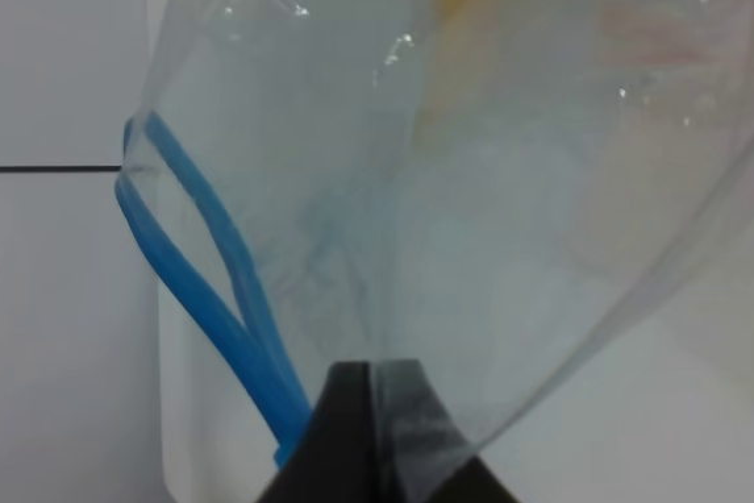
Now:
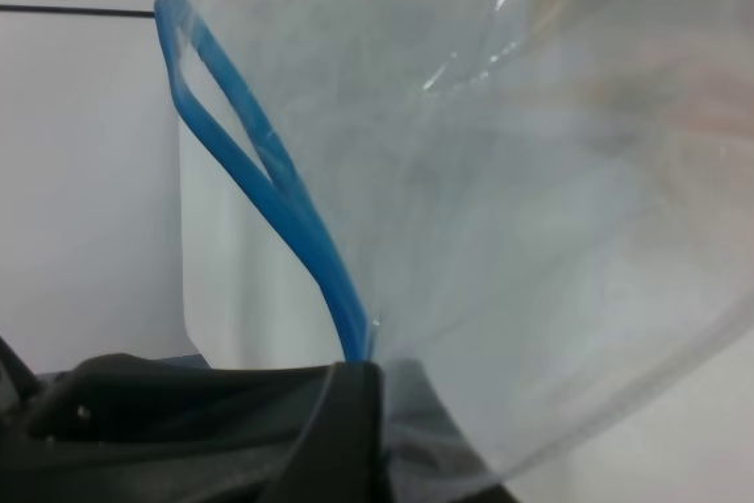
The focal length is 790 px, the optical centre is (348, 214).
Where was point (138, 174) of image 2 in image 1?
[114, 323]
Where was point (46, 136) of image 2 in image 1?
[22, 291]
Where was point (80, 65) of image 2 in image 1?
[57, 220]
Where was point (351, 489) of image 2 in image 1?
on the gripper
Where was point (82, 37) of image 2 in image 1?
[59, 194]
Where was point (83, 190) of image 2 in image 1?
[59, 342]
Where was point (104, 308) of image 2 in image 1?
[80, 463]
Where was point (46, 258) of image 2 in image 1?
[21, 415]
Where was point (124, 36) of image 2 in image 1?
[100, 190]
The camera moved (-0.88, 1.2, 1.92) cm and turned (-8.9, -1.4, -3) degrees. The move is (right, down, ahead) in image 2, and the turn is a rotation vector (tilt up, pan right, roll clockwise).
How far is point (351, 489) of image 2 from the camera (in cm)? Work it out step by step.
In image 1: it moves with the camera, so can't triangulate
Estimated depth: about 8.3 cm
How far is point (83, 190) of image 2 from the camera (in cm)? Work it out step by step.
In image 1: (59, 342)
Lens distortion: small
Corrected for the turn = (59, 342) rotated by (8.9, 1.4, 3) degrees = (81, 203)
Parallax in y = 203 - 190 = 13 px
Pixels from centre = 203 - 214 = -11 px
Depth = (focal length * move down - pixels from centre * move ahead) / parallax = (790 * 1.2 - (-11) * 1.92) / 13 = (948 - (-21.12)) / 13 = 969.12 / 13 = 74.5 cm
